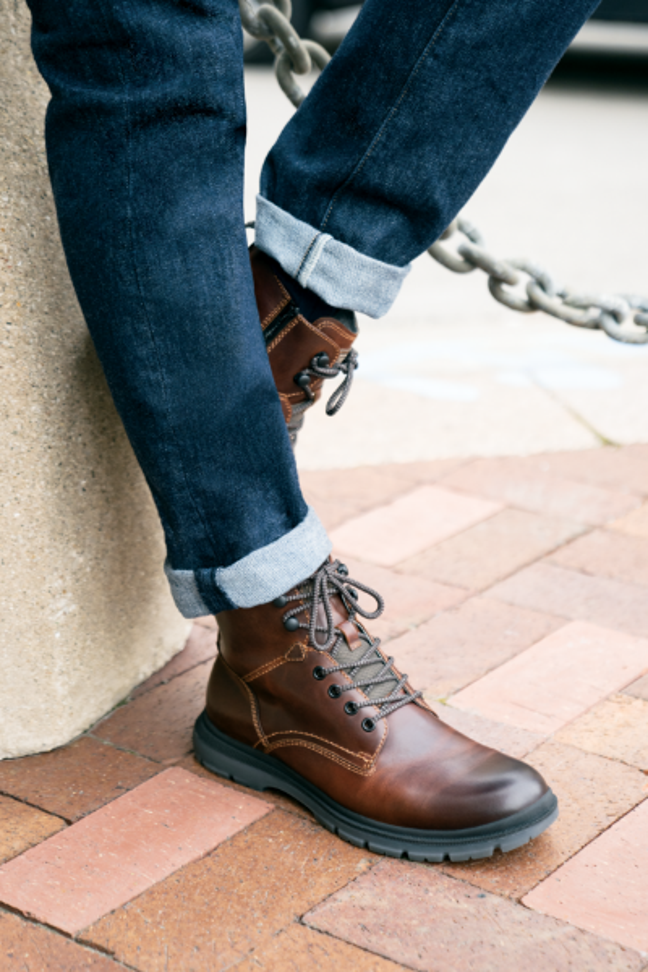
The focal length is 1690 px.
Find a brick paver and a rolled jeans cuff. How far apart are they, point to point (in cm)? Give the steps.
Brick paver: at (457, 925), depth: about 120.3 cm
Rolled jeans cuff: at (253, 572), depth: about 126.5 cm
Offset in the image plane: about 28.8 cm
Depth offset = 126.5 - 120.3 = 6.2 cm
Straight-line distance = sqrt(offset in the image plane^2 + depth offset^2) = sqrt(28.8^2 + 6.2^2) = 29.5 cm
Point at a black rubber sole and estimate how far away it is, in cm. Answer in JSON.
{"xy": [365, 827], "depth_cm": 128.9}
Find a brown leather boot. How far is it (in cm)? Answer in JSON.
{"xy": [357, 733], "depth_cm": 130.0}
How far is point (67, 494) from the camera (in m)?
1.383
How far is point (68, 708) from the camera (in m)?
1.425
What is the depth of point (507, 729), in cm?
144.8
